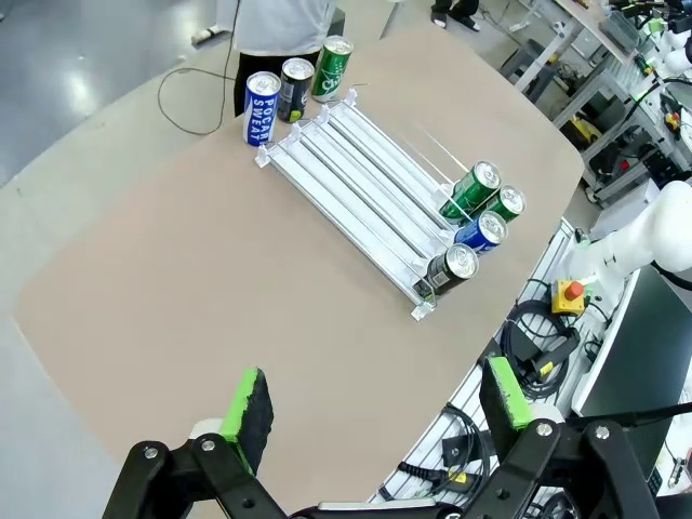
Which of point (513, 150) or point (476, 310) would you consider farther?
point (513, 150)

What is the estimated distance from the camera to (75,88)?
1.511 m

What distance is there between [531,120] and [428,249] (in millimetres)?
539

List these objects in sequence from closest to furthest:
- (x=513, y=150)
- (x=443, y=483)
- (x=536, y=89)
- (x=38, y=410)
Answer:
(x=443, y=483) < (x=513, y=150) < (x=38, y=410) < (x=536, y=89)

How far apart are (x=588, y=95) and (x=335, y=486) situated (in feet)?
6.890

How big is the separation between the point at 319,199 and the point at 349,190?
5.8cm

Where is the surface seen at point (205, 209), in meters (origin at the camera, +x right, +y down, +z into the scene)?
(-0.235, -0.109, 0.586)

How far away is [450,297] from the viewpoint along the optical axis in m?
0.657

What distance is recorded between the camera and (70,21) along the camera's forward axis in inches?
63.64

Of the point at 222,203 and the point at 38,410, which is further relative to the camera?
the point at 38,410

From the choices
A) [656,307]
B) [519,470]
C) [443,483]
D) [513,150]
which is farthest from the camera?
[656,307]

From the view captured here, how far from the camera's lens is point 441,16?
2357 millimetres

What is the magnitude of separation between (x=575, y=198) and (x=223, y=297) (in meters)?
2.347

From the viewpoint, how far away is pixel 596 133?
6.500 ft

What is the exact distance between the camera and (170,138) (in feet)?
5.195

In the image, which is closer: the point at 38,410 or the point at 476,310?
the point at 476,310

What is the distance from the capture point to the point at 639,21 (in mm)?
1519

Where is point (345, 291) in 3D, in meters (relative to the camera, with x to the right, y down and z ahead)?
(-0.012, 0.021, 0.608)

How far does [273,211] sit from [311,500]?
44.9 centimetres

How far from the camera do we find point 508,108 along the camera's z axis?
874 mm

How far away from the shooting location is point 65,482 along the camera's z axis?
3.399 feet

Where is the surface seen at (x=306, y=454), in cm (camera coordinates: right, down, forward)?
(-6.7, 25.3, 51.7)

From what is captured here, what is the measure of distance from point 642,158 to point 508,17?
1.814 m
